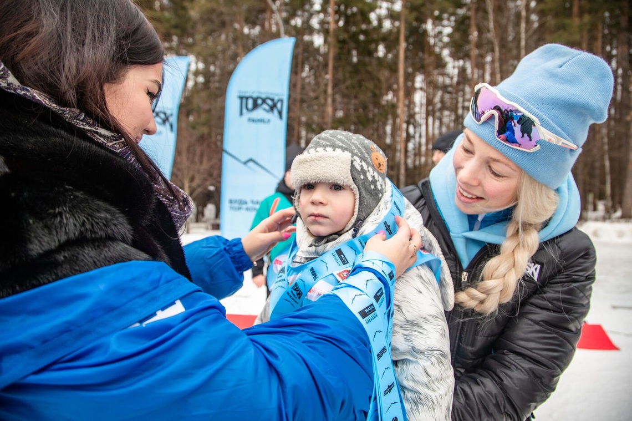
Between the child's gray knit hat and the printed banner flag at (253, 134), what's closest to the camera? The child's gray knit hat
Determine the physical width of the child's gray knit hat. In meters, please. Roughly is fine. 0.20 meters
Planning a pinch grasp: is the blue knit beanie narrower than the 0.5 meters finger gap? Yes
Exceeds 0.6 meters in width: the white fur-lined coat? No
